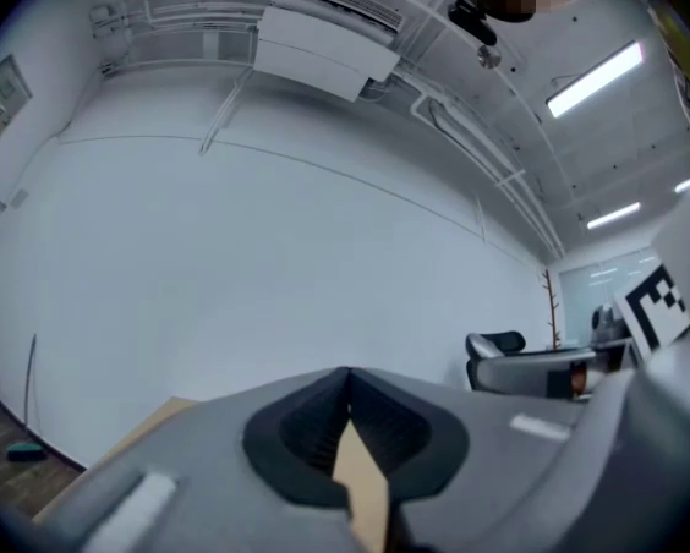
Comparing point [328, 121] and point [388, 127], the more distant object is point [388, 127].
Seen from the camera, point [425, 301] lies at a depth of 1.2 metres.
Between point [317, 109] and point [464, 196], the nearer to the camera turns out to be point [317, 109].
The picture puts point [389, 248] at a depth of 1.2 metres.
